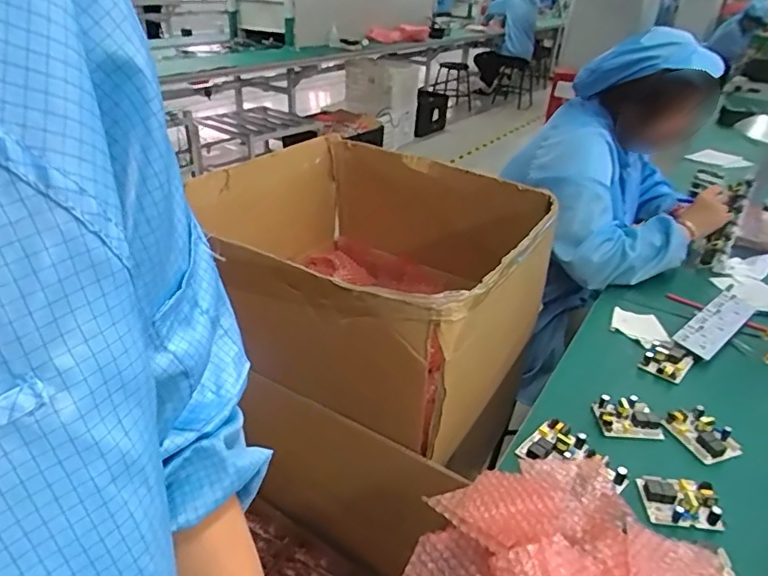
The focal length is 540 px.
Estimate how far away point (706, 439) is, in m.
0.722
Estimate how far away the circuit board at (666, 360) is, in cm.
86.9
